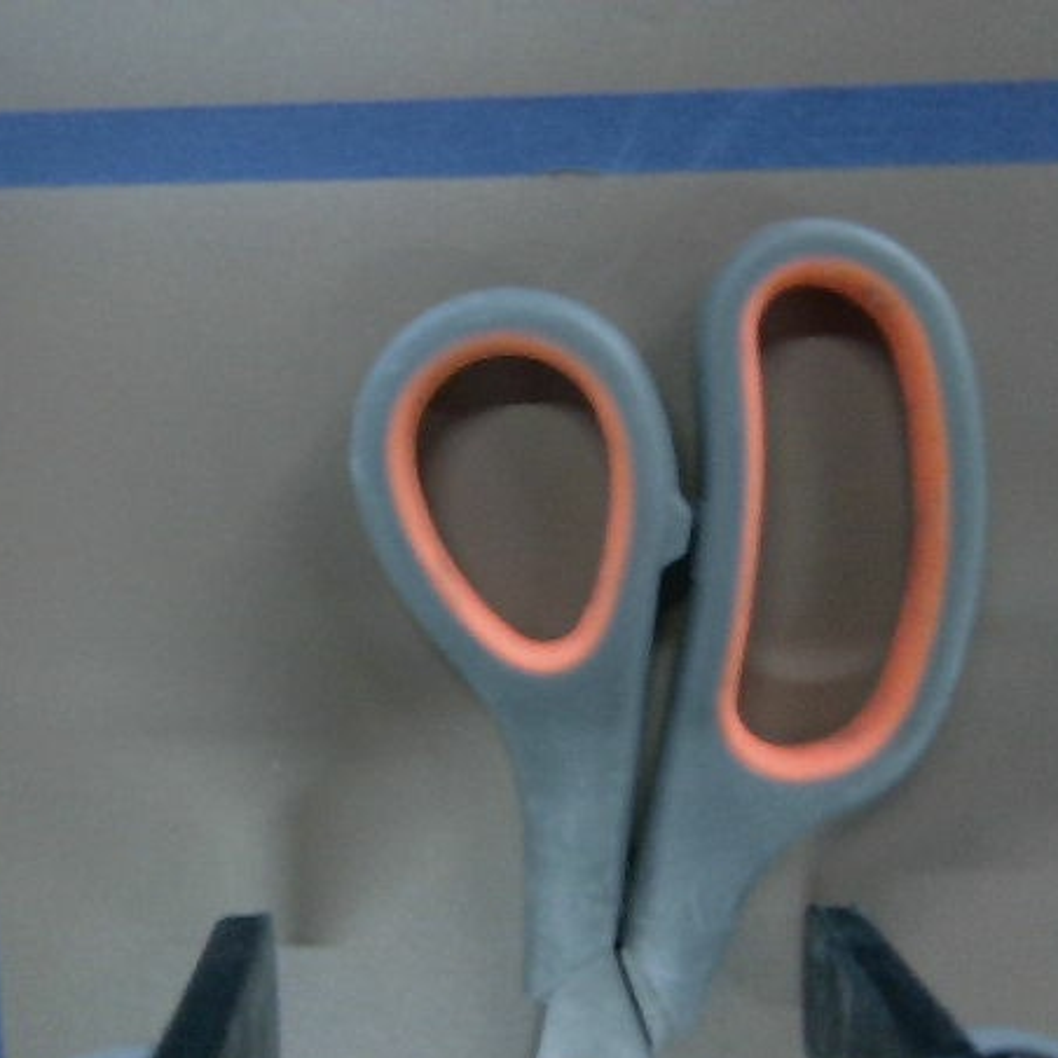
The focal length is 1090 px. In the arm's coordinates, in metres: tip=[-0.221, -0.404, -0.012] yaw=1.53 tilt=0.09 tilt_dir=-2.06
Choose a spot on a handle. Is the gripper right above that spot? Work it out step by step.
Handle: pixel (738, 794)
Spot straight below the gripper: (535, 956)
Gap right in the picture ≈ 0.027 m
Gap up in the picture ≈ 0.028 m
Picture right, in the arm's axes = (cos(yaw), sin(yaw)) = (cos(1.53), sin(1.53)) = (0.041, 0.999)
Picture up, in the arm's axes = (-sin(yaw), cos(yaw)) = (-0.999, 0.041)
Move = gap right * picture right + gap up * picture up = 0.027 * (0.041, 0.999) + 0.028 * (-0.999, 0.041) = (-0.027, 0.028) m
New position = tip + move = (-0.221, -0.404) + (-0.027, 0.028) = (-0.248, -0.376) m
Length of the move = sqrt((-0.027)^2 + 0.028^2) = 0.039 m
Lined up (within 0.02 m)? 0.039 >= 0.02, so no
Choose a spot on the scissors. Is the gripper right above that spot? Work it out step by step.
Scissors: pixel (628, 935)
Spot straight below the gripper: (535, 956)
Gap right in the picture ≈ 0.013 m
Gap up in the picture ≈ 0.008 m
Picture right, in the arm's axes = (cos(yaw), sin(yaw)) = (cos(1.53), sin(1.53)) = (0.041, 0.999)
Picture up, in the arm's axes = (-sin(yaw), cos(yaw)) = (-0.999, 0.041)
Move = gap right * picture right + gap up * picture up = 0.013 * (0.041, 0.999) + 0.008 * (-0.999, 0.041) = (-0.007, 0.013) m
New position = tip + move = (-0.221, -0.404) + (-0.007, 0.013) = (-0.228, -0.391) m
Length of the move = sqrt((-0.007)^2 + 0.013^2) = 0.015 m
Lined up (within 0.02 m)? 0.015 < 0.02, so yes
